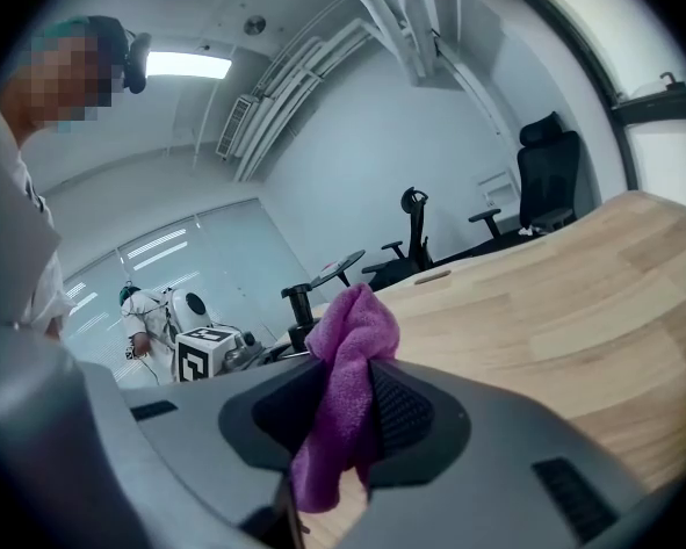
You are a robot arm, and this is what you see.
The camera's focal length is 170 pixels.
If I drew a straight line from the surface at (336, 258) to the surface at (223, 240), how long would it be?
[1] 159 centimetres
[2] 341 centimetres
[1] 159 centimetres
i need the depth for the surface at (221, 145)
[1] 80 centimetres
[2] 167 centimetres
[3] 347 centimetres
[2] 167 centimetres
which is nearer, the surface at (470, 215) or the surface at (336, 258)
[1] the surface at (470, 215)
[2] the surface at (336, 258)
[1] the surface at (470, 215)
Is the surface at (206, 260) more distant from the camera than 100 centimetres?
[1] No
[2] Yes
[2] Yes
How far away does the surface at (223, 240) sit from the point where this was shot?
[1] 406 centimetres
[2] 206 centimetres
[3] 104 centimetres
[2] 206 centimetres
